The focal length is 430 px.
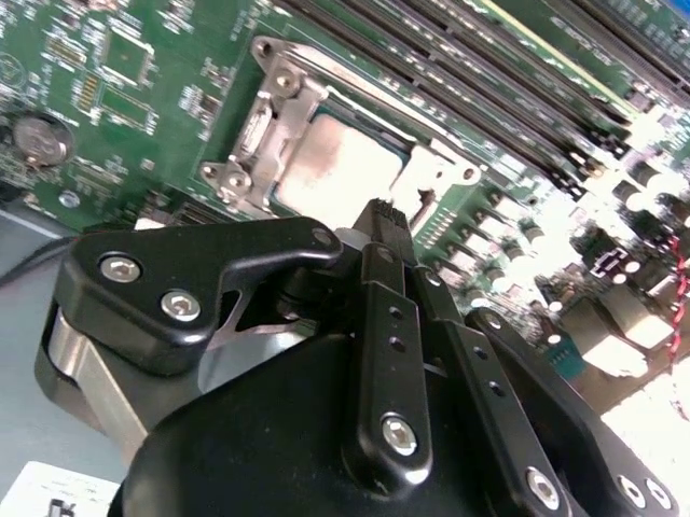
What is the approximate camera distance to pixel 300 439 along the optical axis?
6.4cm

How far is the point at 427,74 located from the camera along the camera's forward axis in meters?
0.157

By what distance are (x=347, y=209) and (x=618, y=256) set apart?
11.8 centimetres

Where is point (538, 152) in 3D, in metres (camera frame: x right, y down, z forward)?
(0.078, -0.042, 0.170)

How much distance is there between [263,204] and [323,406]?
12.5 centimetres

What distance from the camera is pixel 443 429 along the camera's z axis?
0.078 meters

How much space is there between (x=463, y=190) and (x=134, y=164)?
14.2cm

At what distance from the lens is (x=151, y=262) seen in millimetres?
80

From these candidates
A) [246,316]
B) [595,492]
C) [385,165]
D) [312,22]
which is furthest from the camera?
[385,165]

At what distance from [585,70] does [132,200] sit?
0.194m

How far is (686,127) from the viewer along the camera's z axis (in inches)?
6.49

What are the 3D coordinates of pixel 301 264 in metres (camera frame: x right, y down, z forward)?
(-0.011, 0.002, 0.107)

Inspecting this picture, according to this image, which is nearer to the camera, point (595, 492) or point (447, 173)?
point (595, 492)

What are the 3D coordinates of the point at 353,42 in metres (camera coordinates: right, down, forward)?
(0.003, -0.077, 0.152)

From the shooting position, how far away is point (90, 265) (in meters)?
0.072

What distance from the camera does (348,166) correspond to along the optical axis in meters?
0.171

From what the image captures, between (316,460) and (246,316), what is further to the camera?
(246,316)

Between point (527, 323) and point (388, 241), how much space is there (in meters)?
0.120

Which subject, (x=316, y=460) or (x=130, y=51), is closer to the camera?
(x=316, y=460)

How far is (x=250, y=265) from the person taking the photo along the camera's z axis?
0.310 feet

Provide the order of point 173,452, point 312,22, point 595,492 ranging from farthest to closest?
point 312,22
point 595,492
point 173,452

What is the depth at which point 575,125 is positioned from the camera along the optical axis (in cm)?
16.3

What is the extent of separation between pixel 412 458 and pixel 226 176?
145 mm
